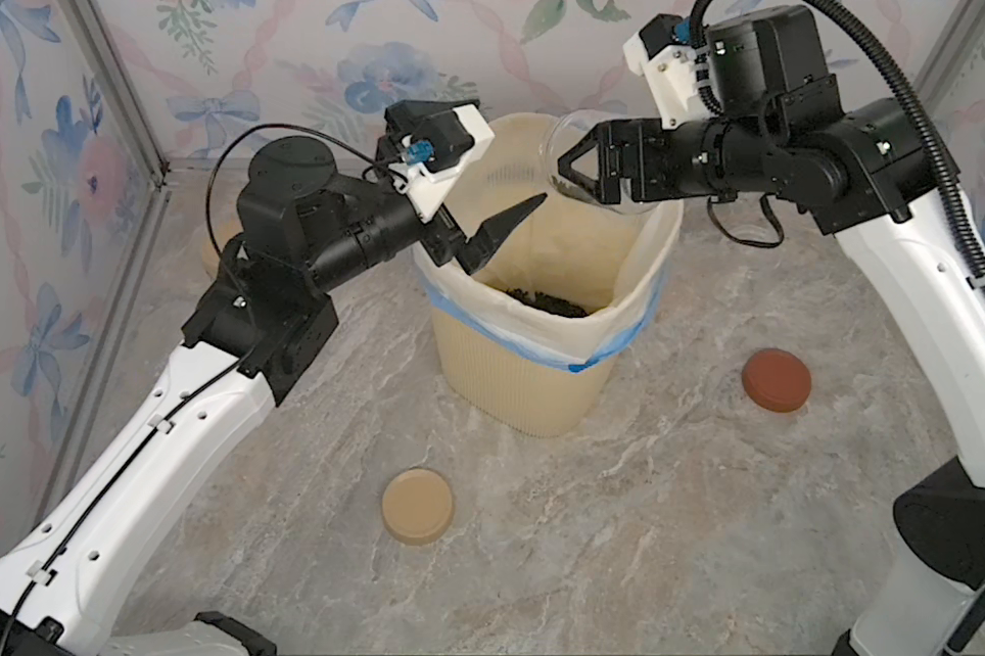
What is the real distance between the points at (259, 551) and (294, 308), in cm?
46.0
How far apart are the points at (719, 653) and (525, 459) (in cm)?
28.7
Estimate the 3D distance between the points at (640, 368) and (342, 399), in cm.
38.9
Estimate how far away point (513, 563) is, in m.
0.85
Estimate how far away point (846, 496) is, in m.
0.90
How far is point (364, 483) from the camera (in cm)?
90.7
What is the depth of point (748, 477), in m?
0.92
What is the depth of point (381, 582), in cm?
83.4
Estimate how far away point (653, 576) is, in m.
0.84
